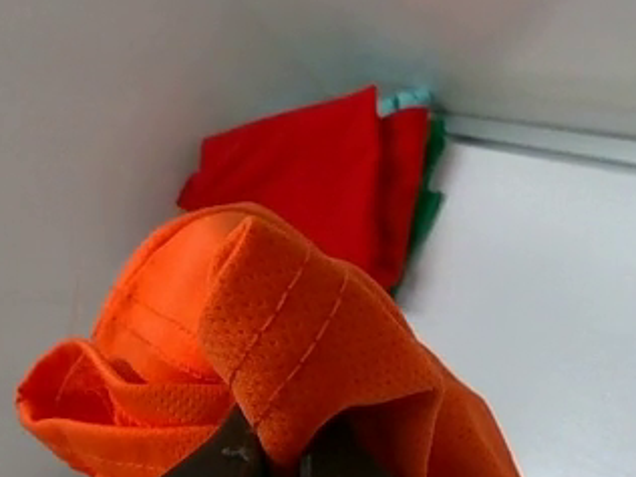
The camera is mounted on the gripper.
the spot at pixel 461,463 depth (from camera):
140 millimeters
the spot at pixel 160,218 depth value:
829 millimeters
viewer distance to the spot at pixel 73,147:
752 millimeters
